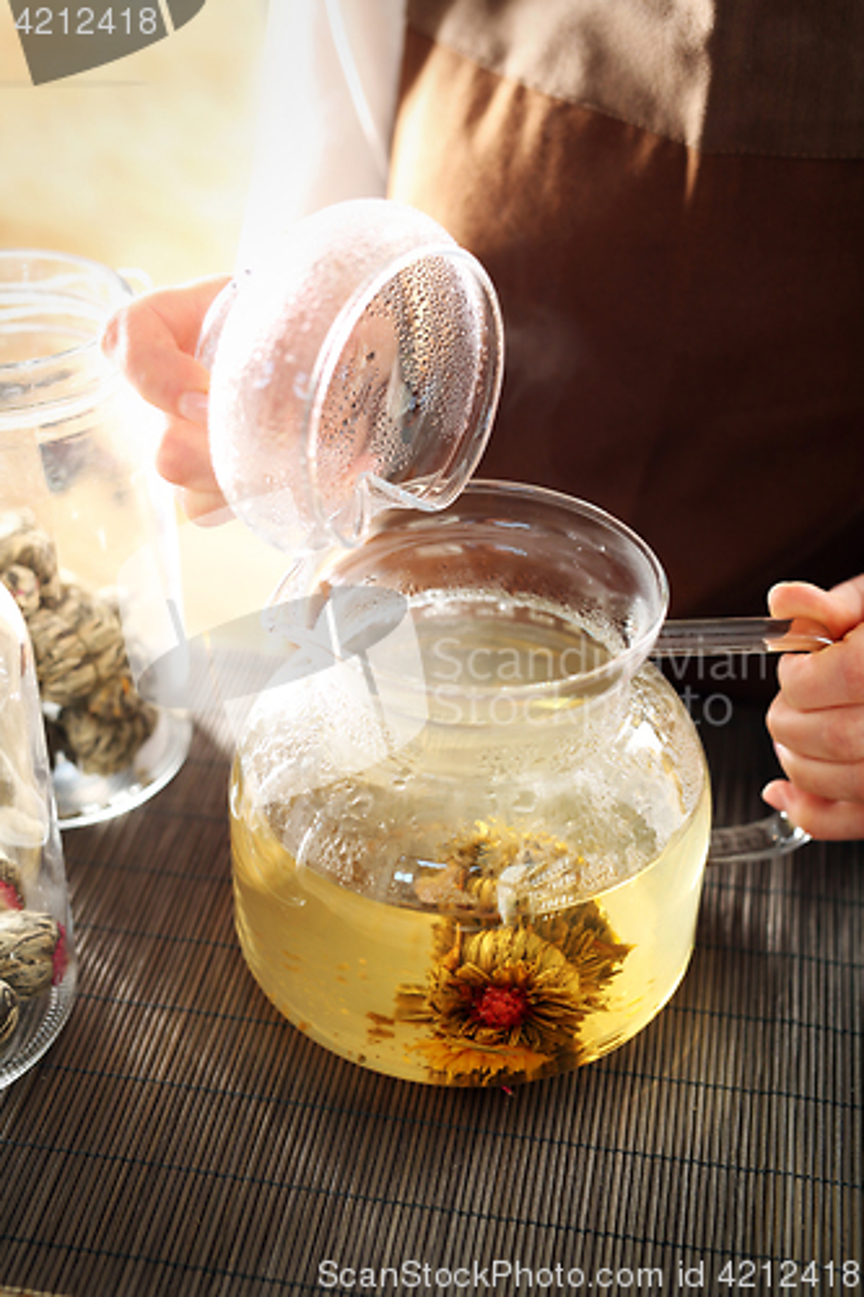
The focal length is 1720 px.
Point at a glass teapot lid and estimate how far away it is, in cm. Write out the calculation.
Location: (351, 374)
Edges: (271, 543), (426, 216)
Apparent span = √((426 − 271)² + (543 − 216)²) = 362 px
Real span ≈ 9.1 cm
Depth = focal length × real span ÷ apparent span = 1720 × 9.1 ÷ 362 = 43.2 cm
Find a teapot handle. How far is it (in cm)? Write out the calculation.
Location: (745, 642)
Edges: (738, 618), (758, 857)
Apparent span = √((758 − 738)² + (857 − 618)²) = 240 px
Real span ≈ 6.8 cm
Depth = focal length × real span ÷ apparent span = 1720 × 6.8 ÷ 240 = 48.7 cm
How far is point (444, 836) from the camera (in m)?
0.472
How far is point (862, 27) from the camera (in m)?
0.596
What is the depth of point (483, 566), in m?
0.540
